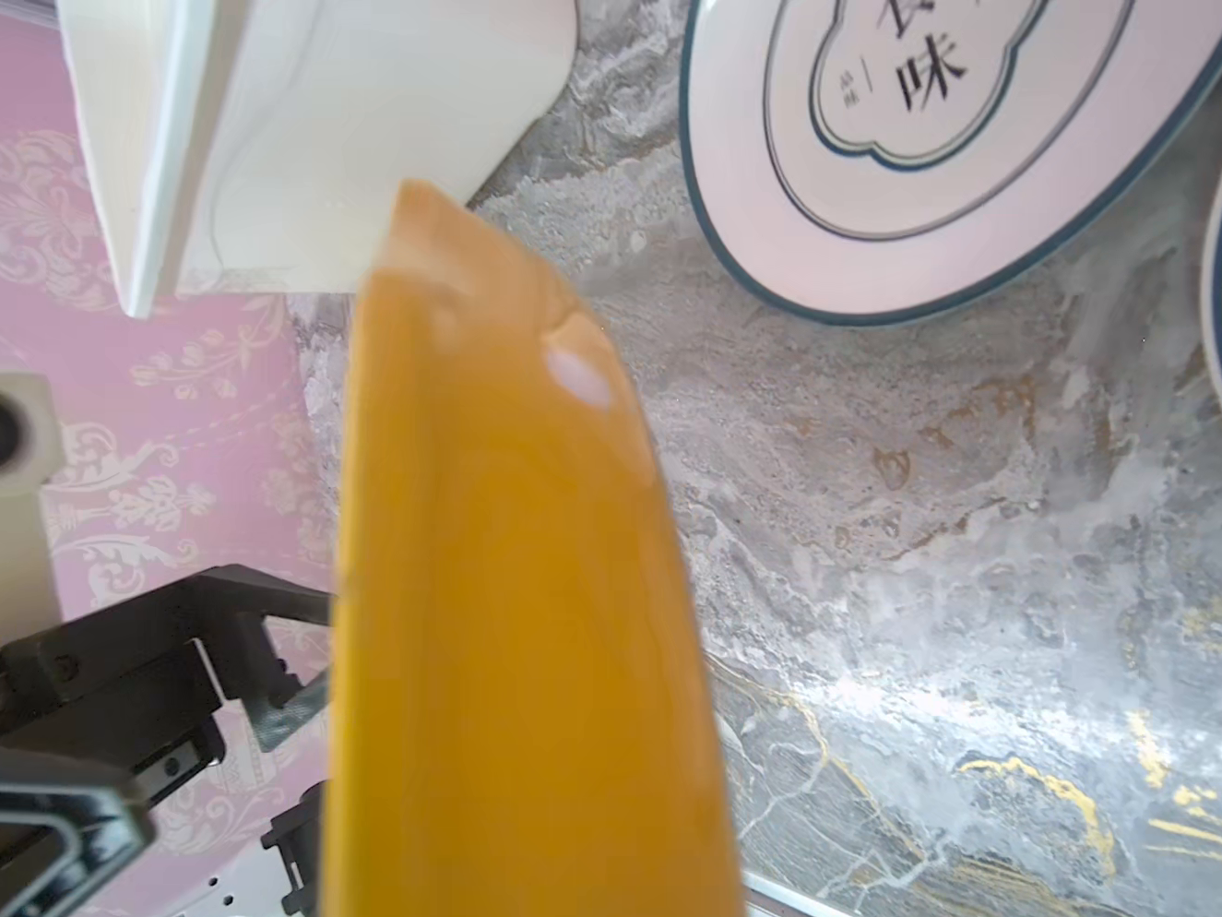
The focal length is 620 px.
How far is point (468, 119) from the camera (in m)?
0.330
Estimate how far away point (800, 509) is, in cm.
27.2
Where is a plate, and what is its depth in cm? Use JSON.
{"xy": [905, 140], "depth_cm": 21.4}
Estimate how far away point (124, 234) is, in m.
0.424
